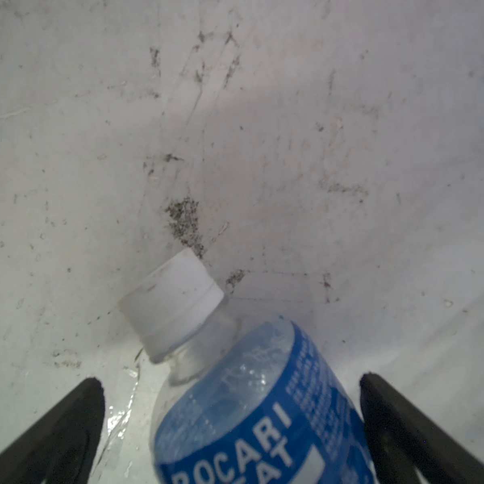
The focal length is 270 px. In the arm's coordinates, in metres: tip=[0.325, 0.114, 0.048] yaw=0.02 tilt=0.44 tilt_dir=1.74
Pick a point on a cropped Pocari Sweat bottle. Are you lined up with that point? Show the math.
Cropped Pocari Sweat bottle: at (255, 417)
Where the gripper would land: (225, 389)
Gap right in the picture ≈ 0.009 m
Gap up in the picture ≈ 0.009 m (measured in the arm's xy plane; from this camera angle, the point appears below the landing spot)
Picture right, in the arm's axes = (cos(yaw), sin(yaw)) = (cos(0.02), sin(0.02)) = (1.000, 0.020)
Picture up, in the arm's axes = (-sin(yaw), cos(yaw)) = (-0.020, 1.000)
Move = gap right × picture right + gap up × picture up = 0.009 × (1.000, 0.020) + 0.009 × (-0.020, 1.000) = (0.009, 0.009) m
Target = tip + move = (0.325, 0.114) + (0.009, 0.009) = (0.334, 0.123) m
Distance to move = √(0.009² + 0.009²) = 0.013 m
Lined up (within 0.02 m)? 0.013 < 0.02, so yes
